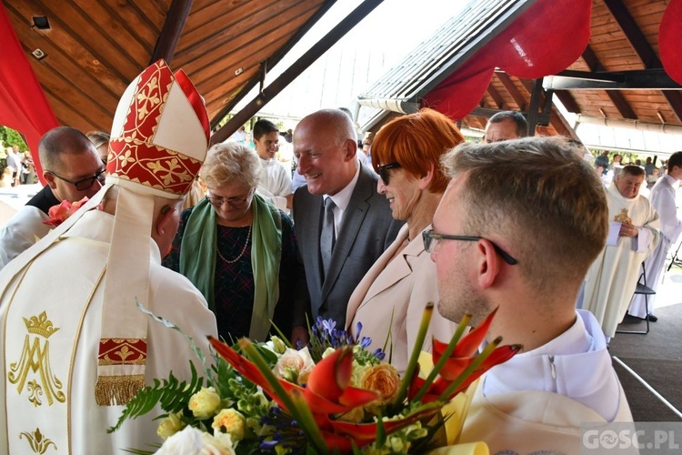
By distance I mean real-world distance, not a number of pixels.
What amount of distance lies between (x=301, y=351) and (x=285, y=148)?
9438 mm

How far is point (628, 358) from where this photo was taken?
5.53 m

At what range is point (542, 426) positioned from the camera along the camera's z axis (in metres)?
0.79

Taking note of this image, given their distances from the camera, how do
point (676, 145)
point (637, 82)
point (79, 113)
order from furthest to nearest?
point (676, 145), point (637, 82), point (79, 113)

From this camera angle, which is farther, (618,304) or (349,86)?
(349,86)

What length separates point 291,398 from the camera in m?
0.60

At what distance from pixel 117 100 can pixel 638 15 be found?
6775 millimetres

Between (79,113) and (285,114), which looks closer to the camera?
(79,113)

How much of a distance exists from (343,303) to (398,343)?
0.77 meters

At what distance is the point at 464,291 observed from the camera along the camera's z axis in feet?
3.33

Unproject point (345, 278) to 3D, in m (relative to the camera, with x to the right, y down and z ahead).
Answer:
(0.02, 0.25, 2.43)

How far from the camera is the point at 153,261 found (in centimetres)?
139

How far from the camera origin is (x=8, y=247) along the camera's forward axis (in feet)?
8.04

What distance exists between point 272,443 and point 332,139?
2.08 metres

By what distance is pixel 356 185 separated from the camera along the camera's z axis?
8.75 ft

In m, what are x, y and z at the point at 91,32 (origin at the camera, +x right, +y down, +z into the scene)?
(-1.74, -1.36, 3.51)

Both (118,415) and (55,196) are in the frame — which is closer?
(118,415)

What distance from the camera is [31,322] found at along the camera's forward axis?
1.29m

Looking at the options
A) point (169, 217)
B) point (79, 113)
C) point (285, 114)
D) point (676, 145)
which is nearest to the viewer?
point (169, 217)

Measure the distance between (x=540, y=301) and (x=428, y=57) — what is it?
6587 millimetres

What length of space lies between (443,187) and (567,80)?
23.7 ft

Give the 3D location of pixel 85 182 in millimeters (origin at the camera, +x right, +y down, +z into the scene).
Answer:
(-1288, -226, 2525)

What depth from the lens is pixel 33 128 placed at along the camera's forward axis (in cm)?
373
